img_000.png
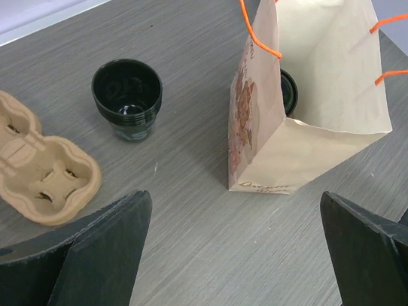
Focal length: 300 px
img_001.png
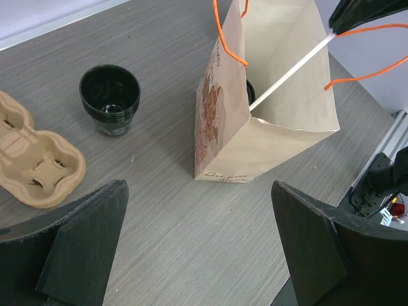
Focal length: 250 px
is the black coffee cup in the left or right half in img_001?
left

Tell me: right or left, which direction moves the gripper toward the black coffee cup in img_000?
left

